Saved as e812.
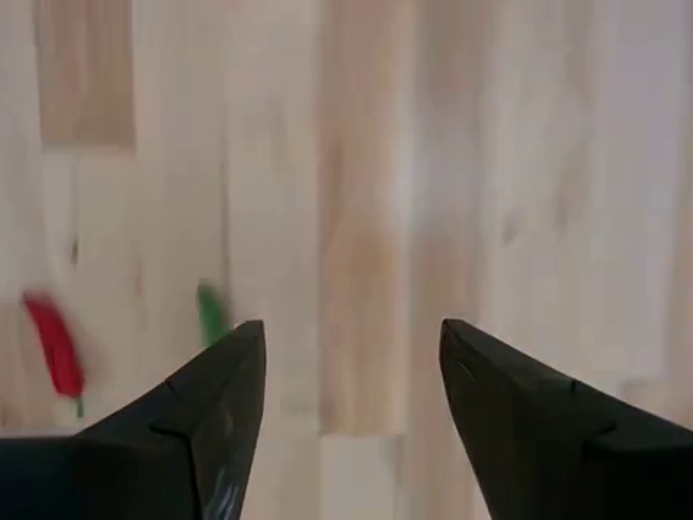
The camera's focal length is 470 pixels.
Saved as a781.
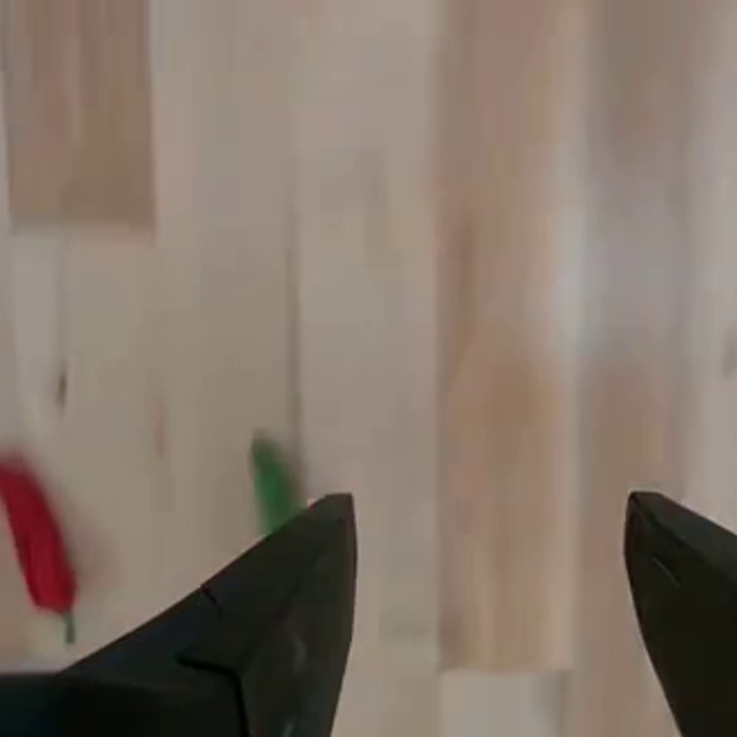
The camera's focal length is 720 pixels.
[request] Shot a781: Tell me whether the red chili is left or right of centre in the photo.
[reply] Left.
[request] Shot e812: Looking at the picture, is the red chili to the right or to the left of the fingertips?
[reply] Left.
